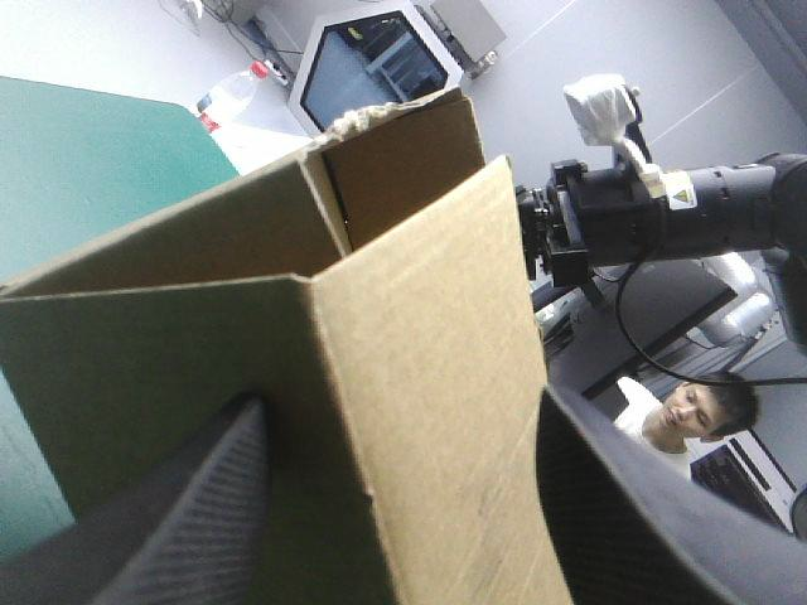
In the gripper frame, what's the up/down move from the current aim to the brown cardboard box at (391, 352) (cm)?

1.3 cm up

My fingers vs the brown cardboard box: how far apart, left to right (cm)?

0.3 cm left

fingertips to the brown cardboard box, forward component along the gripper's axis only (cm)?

0.8 cm

